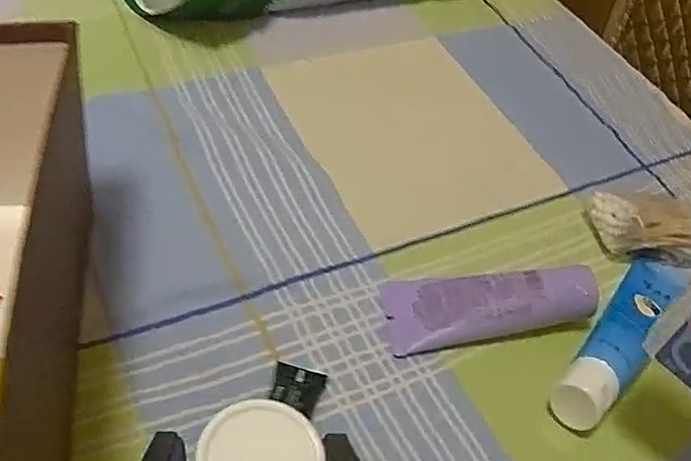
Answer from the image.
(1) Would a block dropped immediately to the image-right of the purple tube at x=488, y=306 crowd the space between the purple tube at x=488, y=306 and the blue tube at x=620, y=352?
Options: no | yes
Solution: yes
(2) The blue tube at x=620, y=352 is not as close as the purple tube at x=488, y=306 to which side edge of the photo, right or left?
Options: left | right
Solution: left
